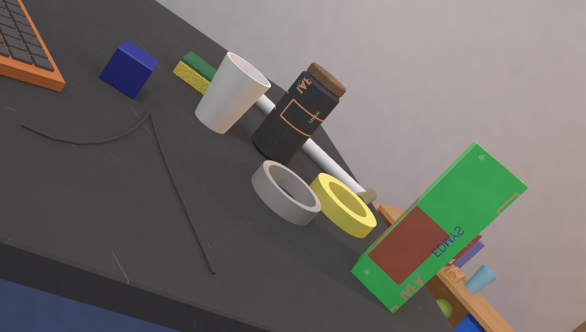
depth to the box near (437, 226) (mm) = 501
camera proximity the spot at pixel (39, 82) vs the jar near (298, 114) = spot at pixel (39, 82)
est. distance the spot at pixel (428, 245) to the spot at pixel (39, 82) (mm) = 424
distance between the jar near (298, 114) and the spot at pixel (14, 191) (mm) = 399
